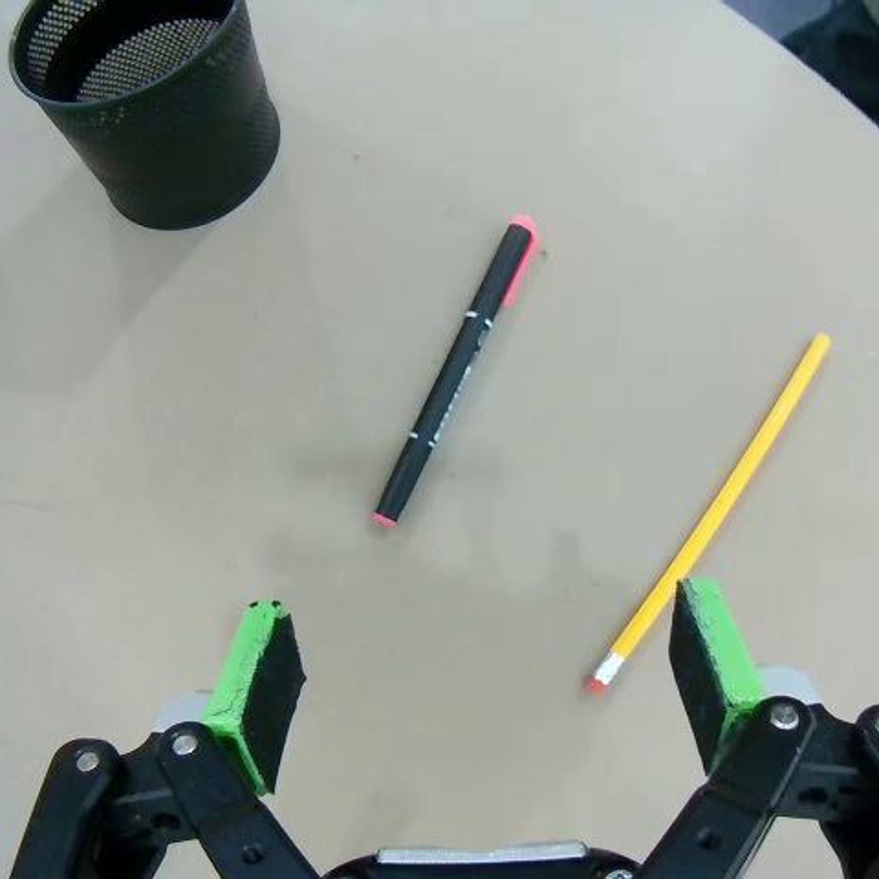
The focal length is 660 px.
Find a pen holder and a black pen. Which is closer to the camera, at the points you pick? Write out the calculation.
Pen holder: pixel (152, 101), depth ≈ 15.8 cm
Black pen: pixel (456, 376), depth ≈ 24.4 cm
Comparison: 15.8 < 24.4
Closer to the camera: pen holder
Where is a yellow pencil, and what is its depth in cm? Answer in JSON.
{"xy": [720, 504], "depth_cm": 25.9}
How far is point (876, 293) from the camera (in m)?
0.285
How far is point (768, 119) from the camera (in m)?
0.285
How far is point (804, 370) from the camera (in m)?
0.269
